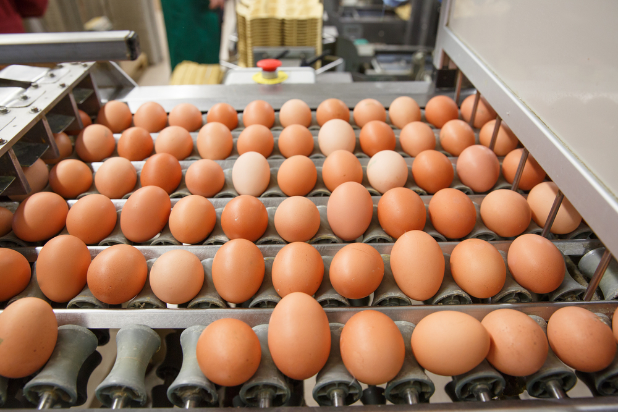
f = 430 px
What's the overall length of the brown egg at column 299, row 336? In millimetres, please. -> 59 millimetres.
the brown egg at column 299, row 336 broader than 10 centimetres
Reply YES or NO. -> NO.
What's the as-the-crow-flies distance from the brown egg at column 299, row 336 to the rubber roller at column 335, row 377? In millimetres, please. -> 36 millimetres.
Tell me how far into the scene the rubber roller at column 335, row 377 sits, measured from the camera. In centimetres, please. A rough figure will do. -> 29 centimetres.
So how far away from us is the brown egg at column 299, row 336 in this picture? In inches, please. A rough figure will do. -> 11 inches.
